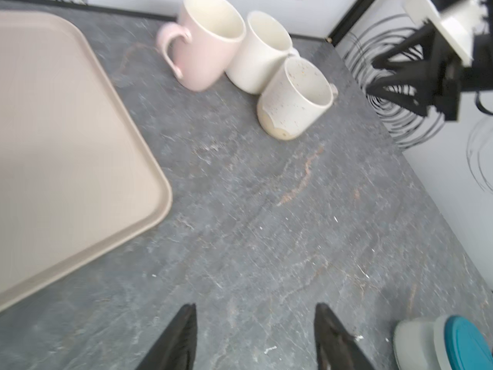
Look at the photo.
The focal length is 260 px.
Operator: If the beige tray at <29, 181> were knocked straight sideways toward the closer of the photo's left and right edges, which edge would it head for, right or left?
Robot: left
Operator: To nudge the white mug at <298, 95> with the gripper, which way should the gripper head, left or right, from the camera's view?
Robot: right
